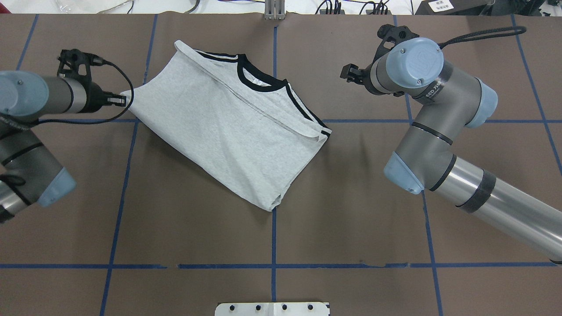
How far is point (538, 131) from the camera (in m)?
0.896
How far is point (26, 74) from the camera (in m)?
0.520
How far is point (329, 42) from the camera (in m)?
0.997
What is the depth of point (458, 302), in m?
0.734
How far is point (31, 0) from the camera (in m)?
1.184
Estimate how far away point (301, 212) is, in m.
0.802
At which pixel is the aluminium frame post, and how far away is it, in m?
(274, 9), 0.991 m
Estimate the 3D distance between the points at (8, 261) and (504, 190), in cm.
107.5
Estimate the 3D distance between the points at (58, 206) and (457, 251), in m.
1.030
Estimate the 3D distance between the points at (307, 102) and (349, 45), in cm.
25.3
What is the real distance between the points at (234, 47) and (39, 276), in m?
0.810
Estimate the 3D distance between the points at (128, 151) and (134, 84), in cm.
22.1
